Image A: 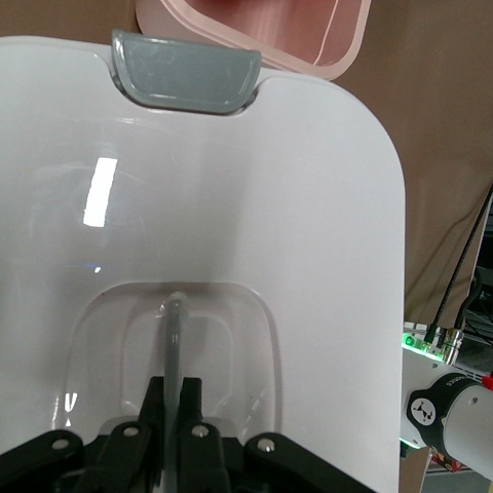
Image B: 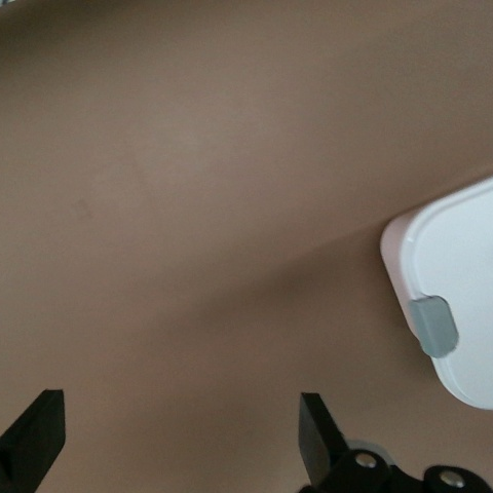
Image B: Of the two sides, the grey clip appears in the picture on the right.
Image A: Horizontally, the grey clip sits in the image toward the left.
